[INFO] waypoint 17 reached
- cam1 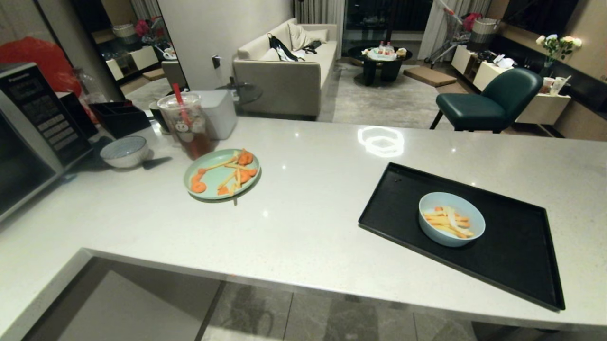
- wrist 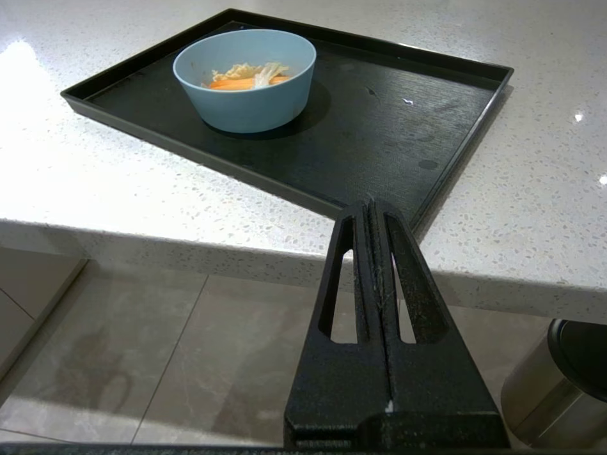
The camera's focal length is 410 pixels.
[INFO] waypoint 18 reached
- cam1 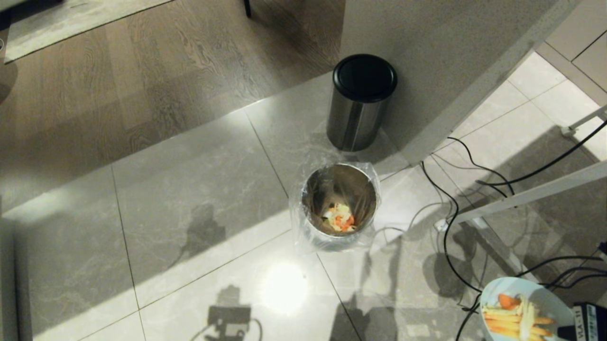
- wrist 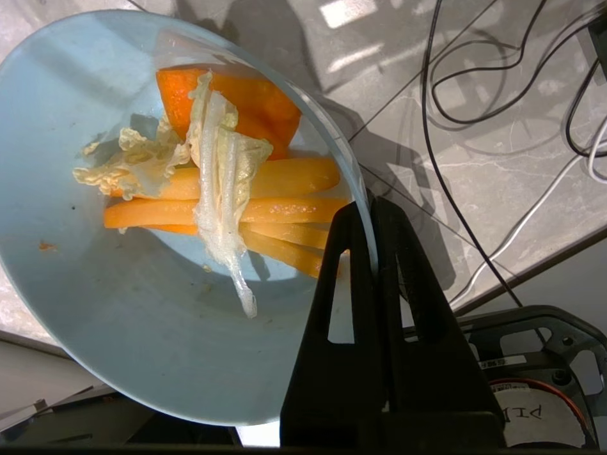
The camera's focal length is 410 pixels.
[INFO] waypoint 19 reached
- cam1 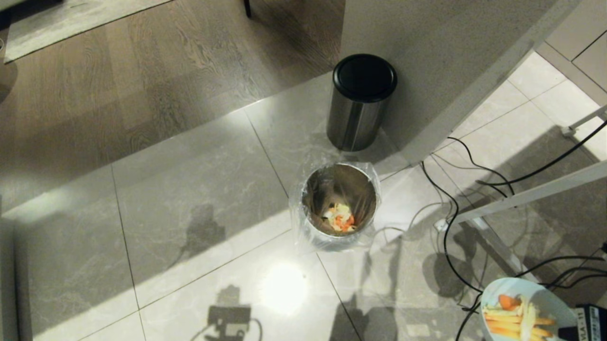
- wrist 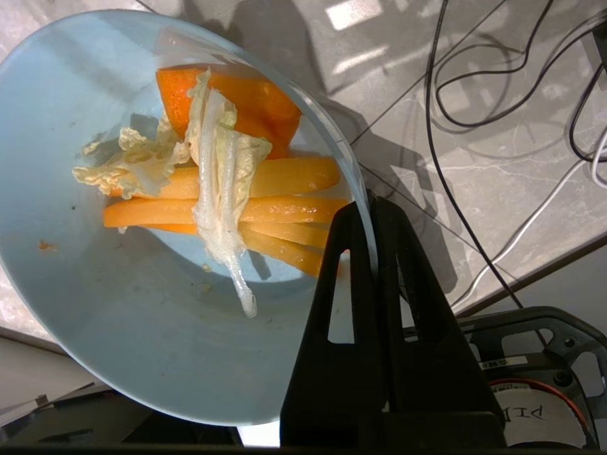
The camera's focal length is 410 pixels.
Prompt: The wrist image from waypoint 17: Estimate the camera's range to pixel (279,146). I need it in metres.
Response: ~0.345 meters.

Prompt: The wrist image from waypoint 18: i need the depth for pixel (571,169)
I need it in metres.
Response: ~0.690 meters.

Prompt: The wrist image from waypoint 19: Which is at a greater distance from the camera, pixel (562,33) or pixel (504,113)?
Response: Pixel (504,113).

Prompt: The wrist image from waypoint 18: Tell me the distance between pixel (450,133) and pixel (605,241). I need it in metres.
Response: ~0.432 meters.

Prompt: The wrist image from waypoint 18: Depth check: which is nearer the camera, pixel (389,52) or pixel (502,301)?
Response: Pixel (389,52).

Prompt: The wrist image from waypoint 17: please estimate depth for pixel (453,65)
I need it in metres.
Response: ~0.404 meters.

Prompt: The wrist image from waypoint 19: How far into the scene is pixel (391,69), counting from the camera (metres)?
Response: ~0.580 meters.

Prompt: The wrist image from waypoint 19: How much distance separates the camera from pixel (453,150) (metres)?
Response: ~0.667 meters.

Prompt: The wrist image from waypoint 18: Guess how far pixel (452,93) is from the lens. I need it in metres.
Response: ~0.600 meters.

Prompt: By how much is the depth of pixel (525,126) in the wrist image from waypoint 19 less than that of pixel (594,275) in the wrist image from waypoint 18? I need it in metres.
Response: 0.130 meters.

